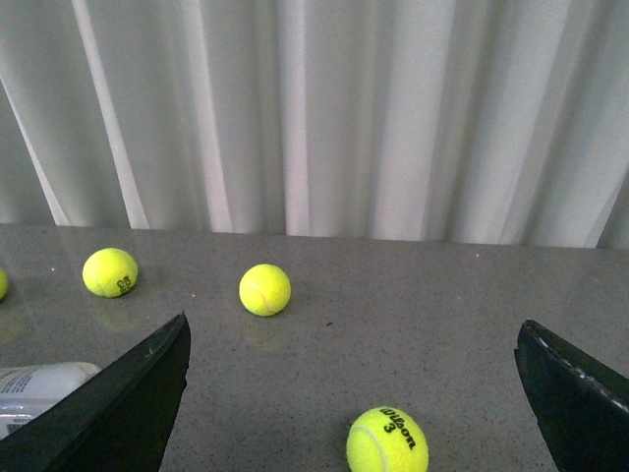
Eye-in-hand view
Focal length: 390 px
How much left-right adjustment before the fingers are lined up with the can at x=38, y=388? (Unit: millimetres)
Just about 248 millimetres to the left.

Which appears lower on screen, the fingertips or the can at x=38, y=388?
The can at x=38, y=388 is lower in the 2D image.

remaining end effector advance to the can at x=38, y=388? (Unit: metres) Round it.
Around 0.15 metres forward.

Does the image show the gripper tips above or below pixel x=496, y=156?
The gripper tips appear below pixel x=496, y=156 in the image.

